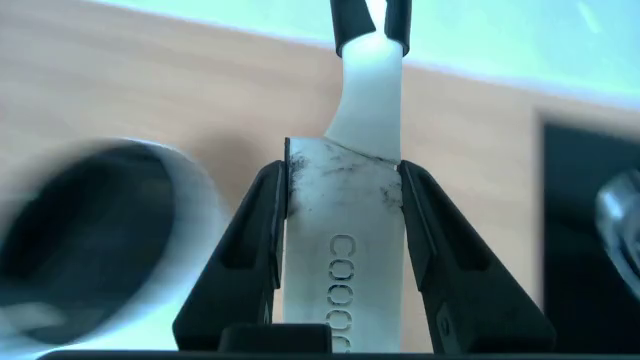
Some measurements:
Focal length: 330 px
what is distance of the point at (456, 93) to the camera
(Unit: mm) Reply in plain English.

Roughly 525 millimeters from the viewpoint.

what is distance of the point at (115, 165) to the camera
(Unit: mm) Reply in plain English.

Roughly 248 millimeters from the viewpoint.

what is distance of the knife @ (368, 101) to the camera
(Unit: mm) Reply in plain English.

Roughly 144 millimeters from the viewpoint.

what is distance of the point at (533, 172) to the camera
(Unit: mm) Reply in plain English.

Roughly 442 millimeters from the viewpoint.

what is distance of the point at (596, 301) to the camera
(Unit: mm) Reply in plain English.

Roughly 355 millimeters from the viewpoint.

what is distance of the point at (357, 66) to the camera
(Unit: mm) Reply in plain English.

Roughly 150 millimeters from the viewpoint.

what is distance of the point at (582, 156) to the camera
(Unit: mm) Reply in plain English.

Somewhere near 446 millimeters.

